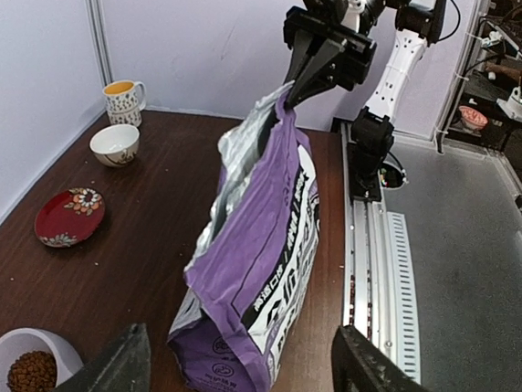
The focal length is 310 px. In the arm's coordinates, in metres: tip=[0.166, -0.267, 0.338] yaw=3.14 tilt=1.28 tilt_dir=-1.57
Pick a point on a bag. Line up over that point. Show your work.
Bag: at (256, 256)
Spot straight below the gripper: below the picture
Offset right in the picture ≈ 0.009 m
Offset up in the picture ≈ 0.074 m
Picture right, in the arm's axes = (cos(yaw), sin(yaw)) = (cos(3.14), sin(3.14)) = (-1.000, 0.002)
Picture up, in the arm's axes = (-sin(yaw), cos(yaw)) = (-0.002, -1.000)
Move = offset right * picture right + offset up * picture up = 0.009 * (-1.000, 0.002) + 0.074 * (-0.002, -1.000) = (-0.009, -0.074) m
Goal = tip + move = (0.166, -0.267) + (-0.009, -0.074) = (0.157, -0.341) m
Length of the move = sqrt((-0.009)^2 + (-0.074)^2) = 0.075 m
Already lined up (within 0.02 m)? 0.075 >= 0.02, so no
